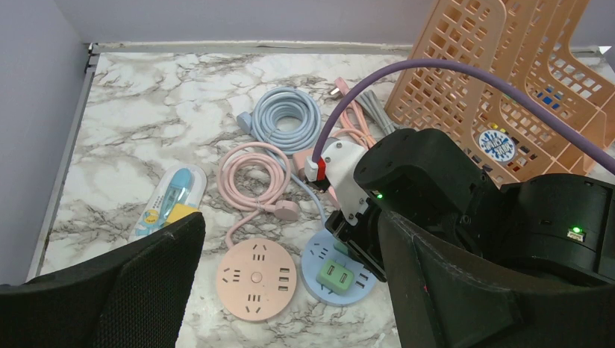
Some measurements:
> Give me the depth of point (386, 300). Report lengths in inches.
18.1 inches
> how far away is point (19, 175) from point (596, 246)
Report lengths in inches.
25.6 inches
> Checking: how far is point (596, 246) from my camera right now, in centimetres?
17.0 centimetres
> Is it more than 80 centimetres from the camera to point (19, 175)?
no
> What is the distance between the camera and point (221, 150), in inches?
21.6 inches
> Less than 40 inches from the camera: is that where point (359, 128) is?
yes
